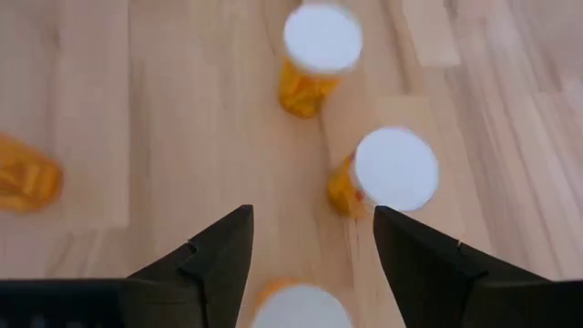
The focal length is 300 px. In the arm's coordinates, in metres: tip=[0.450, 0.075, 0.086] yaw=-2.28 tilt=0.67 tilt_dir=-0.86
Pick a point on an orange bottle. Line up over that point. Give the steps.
Orange bottle: at (31, 174)
Going straight down, the gripper lands at: (288, 234)
Gap right in the picture ≈ -0.156 m
Gap up in the picture ≈ 0.032 m
Picture right, in the arm's axes = (cos(yaw), sin(yaw)) = (cos(-2.28), sin(-2.28)) = (-0.651, -0.759)
Picture up, in the arm's axes = (-sin(yaw), cos(yaw)) = (0.759, -0.651)
Move = gap right * picture right + gap up * picture up = -0.156 * (-0.651, -0.759) + 0.032 * (0.759, -0.651) = (0.126, 0.098) m
Goal = tip + move = (0.450, 0.075) + (0.126, 0.098) = (0.576, 0.173) m
Distance to move = sqrt(0.126^2 + 0.098^2) = 0.160 m
Lined up before moving (within 0.02 m)? 0.160 >= 0.02, so no
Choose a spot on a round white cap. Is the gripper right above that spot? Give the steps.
Round white cap: at (302, 306)
Going straight down, the gripper lands at: (288, 234)
Gap right in the picture ≈ -0.001 m
Gap up in the picture ≈ -0.035 m
Picture right, in the arm's axes = (cos(yaw), sin(yaw)) = (cos(-2.28), sin(-2.28)) = (-0.651, -0.759)
Picture up, in the arm's axes = (-sin(yaw), cos(yaw)) = (0.759, -0.651)
Move = gap right * picture right + gap up * picture up = -0.001 * (-0.651, -0.759) + (-0.035) * (0.759, -0.651) = (-0.026, 0.024) m
Goal = tip + move = (0.450, 0.075) + (-0.026, 0.024) = (0.424, 0.099) m
Distance to move = sqrt((-0.026)^2 + 0.024^2) = 0.035 m
Lined up (within 0.02 m)? 0.035 >= 0.02, so no
